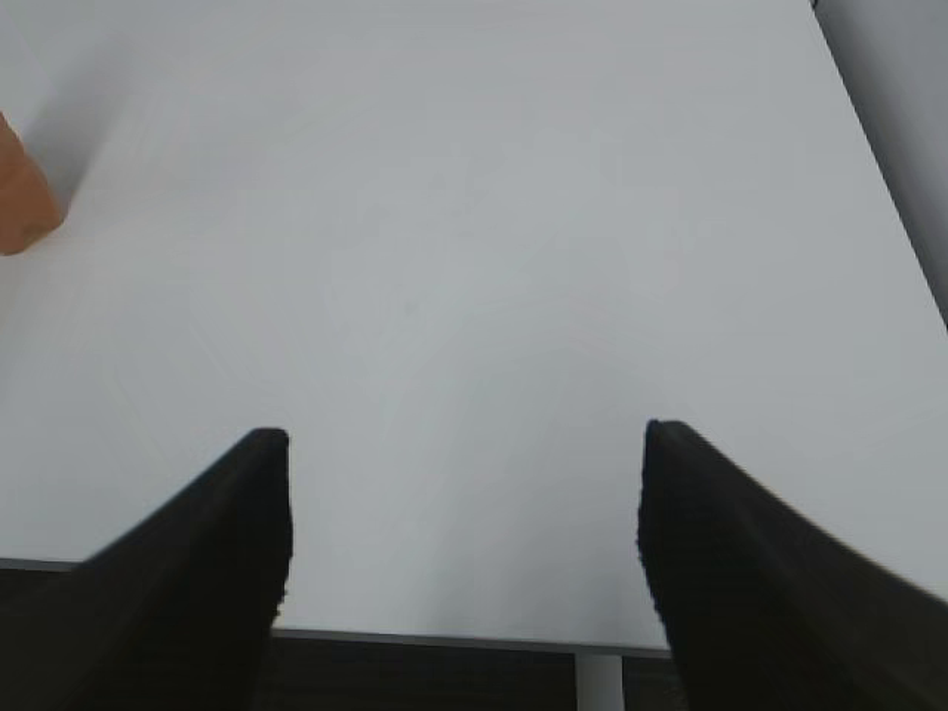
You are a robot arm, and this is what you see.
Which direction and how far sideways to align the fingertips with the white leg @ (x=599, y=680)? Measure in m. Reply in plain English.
Estimate: 0.06 metres to the right.
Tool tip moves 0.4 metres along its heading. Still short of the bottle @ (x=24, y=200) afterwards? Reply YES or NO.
NO
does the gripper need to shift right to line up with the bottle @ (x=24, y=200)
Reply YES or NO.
NO
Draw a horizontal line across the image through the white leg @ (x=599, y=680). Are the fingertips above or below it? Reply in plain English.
The fingertips appear above the white leg @ (x=599, y=680) in the image.
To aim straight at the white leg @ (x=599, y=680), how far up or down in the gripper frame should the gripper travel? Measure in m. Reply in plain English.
Roughly 0.22 metres down.
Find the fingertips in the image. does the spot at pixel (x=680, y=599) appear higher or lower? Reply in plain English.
In the image, the spot at pixel (x=680, y=599) appears lower than the fingertips.
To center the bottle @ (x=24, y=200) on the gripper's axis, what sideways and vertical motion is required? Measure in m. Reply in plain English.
Move the gripper 0.23 metres to the left and 0.03 metres down.
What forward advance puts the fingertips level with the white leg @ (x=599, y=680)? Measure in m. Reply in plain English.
About 0.15 metres along the axis.
